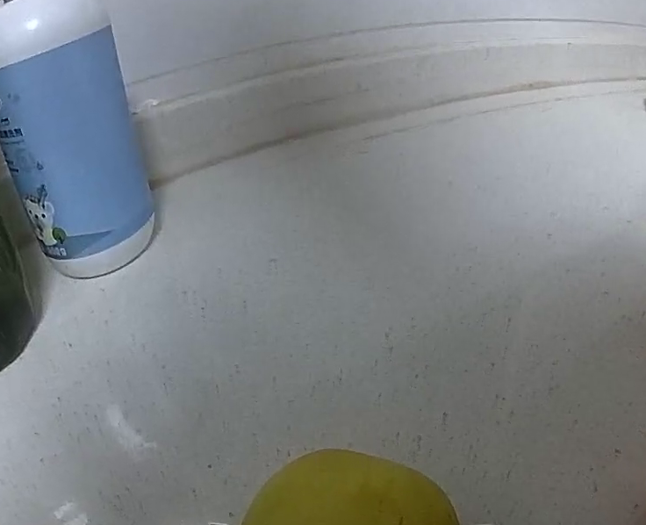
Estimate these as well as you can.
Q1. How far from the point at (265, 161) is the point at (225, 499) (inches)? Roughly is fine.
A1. 9 inches.

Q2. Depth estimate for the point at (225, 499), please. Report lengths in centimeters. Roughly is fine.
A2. 14 centimeters.

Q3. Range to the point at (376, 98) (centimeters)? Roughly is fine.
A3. 37 centimeters.

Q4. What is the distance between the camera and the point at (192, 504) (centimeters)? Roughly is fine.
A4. 14 centimeters.

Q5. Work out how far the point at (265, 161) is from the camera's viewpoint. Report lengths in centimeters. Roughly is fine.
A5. 32 centimeters.

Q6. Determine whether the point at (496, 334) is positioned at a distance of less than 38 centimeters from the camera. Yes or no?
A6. Yes.

